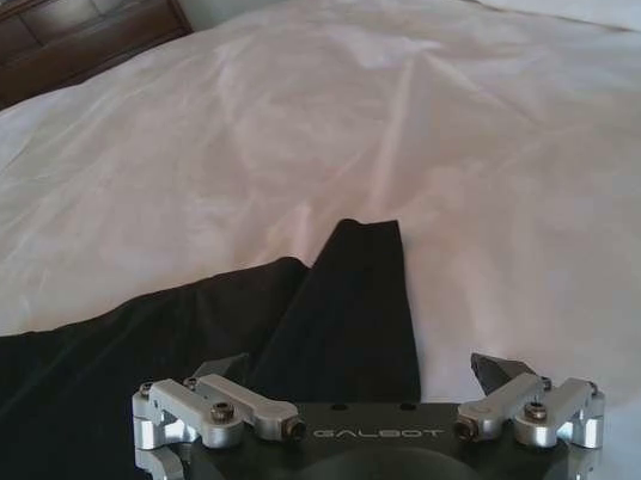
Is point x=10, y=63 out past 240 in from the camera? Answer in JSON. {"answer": false}
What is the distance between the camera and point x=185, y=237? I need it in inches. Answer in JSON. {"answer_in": 17.1}
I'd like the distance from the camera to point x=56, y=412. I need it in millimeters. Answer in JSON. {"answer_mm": 299}
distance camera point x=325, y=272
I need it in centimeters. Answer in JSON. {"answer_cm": 29.5}
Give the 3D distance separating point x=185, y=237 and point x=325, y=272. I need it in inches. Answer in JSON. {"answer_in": 7.4}
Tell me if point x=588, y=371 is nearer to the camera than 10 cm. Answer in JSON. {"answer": false}
